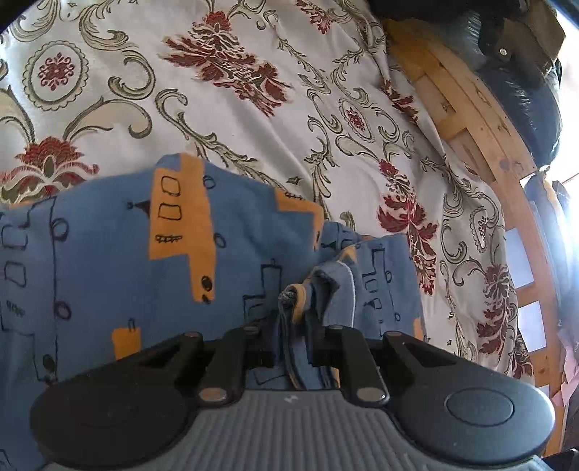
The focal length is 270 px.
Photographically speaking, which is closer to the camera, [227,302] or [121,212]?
[121,212]

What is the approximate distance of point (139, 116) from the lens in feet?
0.53

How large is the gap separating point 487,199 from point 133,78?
1.856ft

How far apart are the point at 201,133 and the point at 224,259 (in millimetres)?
113

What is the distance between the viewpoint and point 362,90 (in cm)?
41.0

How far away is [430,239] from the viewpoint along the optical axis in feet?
1.23

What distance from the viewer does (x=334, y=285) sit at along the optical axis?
15.2cm

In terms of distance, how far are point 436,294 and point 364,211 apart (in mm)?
169

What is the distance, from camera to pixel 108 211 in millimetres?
114

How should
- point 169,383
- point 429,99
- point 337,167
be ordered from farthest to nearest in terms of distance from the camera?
point 429,99, point 337,167, point 169,383

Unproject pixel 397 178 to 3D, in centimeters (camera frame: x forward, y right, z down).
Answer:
(36.5, 15.4, -10.6)

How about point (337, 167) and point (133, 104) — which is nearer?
point (133, 104)

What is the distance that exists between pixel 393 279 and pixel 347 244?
0.220 ft

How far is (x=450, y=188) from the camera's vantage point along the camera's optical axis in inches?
15.96

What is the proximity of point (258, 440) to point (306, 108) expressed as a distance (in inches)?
13.28

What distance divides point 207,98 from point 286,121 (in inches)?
3.73

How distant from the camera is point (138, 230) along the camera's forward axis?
0.12 m

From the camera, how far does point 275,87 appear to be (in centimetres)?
28.2

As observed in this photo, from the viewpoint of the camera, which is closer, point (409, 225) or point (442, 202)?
point (409, 225)

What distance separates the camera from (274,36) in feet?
1.04

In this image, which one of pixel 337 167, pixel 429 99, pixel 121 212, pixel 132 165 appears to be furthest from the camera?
pixel 429 99

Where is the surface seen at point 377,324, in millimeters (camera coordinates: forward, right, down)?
(198, 67, 57)

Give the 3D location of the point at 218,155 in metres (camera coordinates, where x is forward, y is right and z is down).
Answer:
(0.201, -0.059, -0.077)
